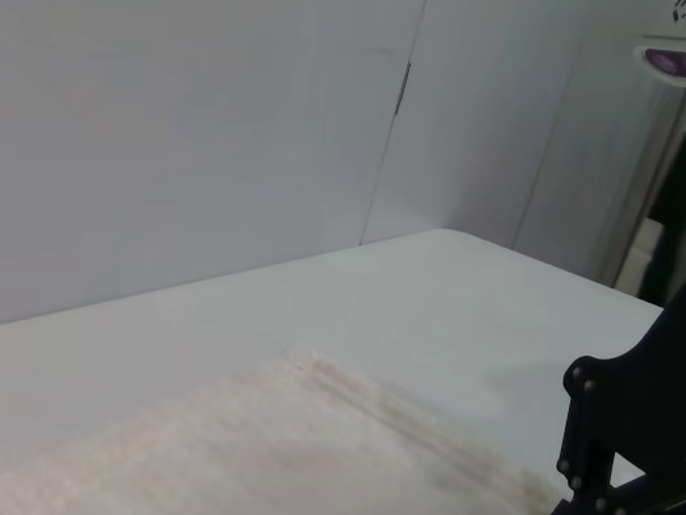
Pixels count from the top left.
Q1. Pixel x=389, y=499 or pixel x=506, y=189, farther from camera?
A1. Pixel x=506, y=189

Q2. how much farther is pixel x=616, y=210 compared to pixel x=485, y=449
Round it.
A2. 97 centimeters

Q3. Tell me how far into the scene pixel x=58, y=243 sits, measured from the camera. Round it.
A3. 42 centimeters

